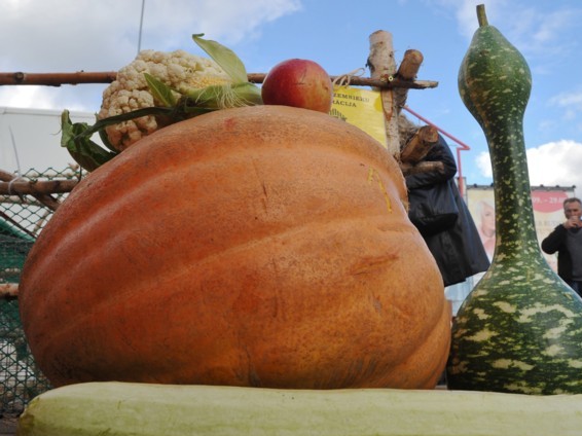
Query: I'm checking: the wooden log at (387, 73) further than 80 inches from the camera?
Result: Nope.
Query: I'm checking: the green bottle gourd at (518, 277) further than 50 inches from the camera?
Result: Nope.
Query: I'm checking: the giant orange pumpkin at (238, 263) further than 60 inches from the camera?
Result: Nope.
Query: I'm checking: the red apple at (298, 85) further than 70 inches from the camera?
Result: Nope.
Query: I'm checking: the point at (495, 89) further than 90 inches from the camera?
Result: Nope.
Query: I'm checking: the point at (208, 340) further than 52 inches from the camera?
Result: Nope.
